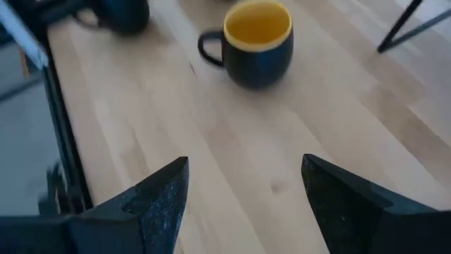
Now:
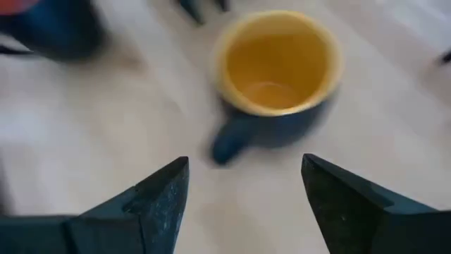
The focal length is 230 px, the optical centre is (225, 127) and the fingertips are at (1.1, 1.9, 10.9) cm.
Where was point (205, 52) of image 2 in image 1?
[214, 27]
